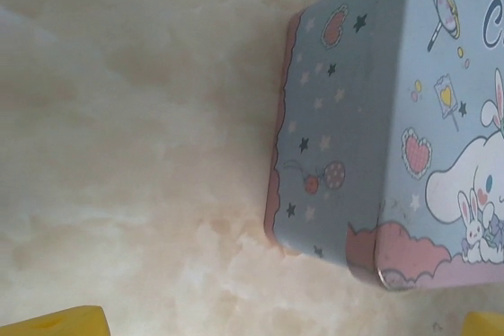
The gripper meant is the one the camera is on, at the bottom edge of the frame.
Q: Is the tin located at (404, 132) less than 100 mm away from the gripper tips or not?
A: Yes
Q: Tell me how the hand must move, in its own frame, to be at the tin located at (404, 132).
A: 41 mm right / 39 mm up / 50 mm forward
